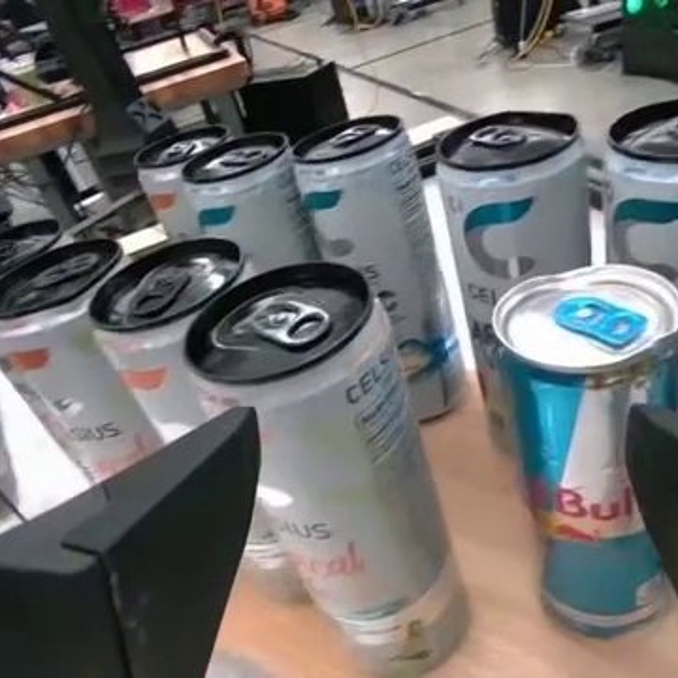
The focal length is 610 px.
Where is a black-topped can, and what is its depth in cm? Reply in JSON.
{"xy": [290, 355], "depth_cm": 15.2}
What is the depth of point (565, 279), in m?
0.188
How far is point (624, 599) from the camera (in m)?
0.204
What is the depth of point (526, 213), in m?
0.218
